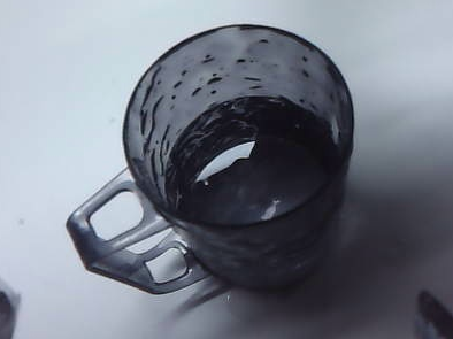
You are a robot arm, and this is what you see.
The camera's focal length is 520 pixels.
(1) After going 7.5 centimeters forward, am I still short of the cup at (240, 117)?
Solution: Yes
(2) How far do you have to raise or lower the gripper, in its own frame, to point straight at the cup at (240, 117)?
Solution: 4.2 centimeters down
